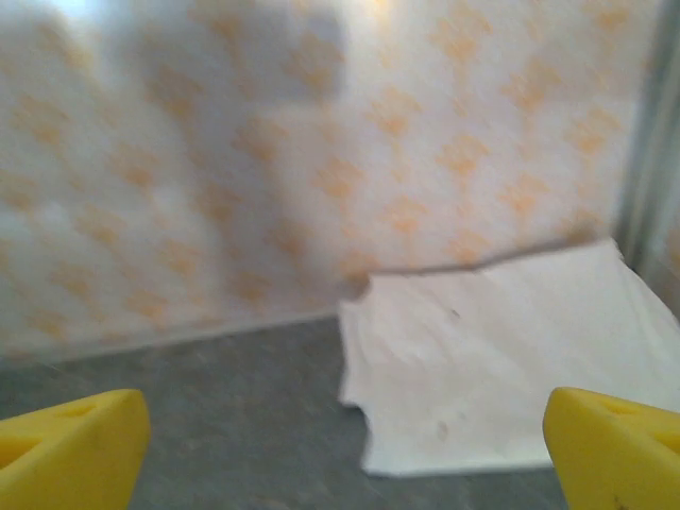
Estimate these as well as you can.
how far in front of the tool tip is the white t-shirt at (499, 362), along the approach 245 millimeters
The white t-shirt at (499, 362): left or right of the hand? Right
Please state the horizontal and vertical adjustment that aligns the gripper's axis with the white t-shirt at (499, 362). Right: 150 millimeters; down: 200 millimeters
